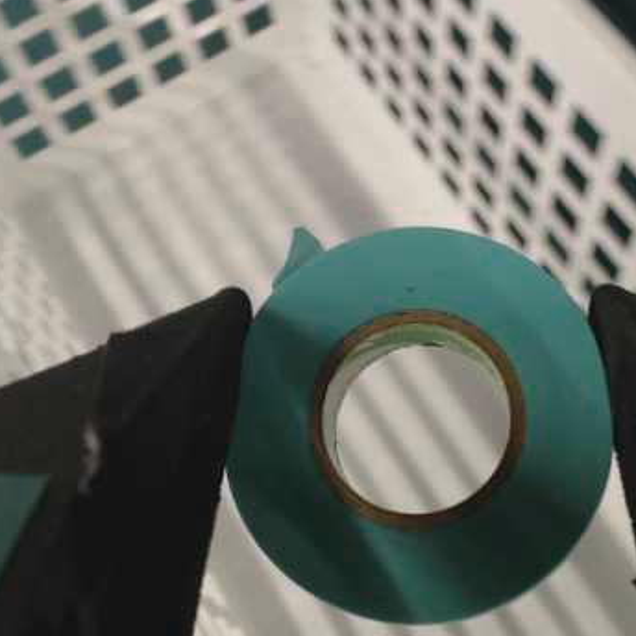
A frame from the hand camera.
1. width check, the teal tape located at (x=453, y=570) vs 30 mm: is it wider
Yes
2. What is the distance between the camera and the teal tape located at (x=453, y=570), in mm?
About 138 mm
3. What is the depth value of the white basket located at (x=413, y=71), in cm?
About 32.3 cm
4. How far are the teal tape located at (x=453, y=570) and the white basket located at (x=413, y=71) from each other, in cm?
About 20.5 cm
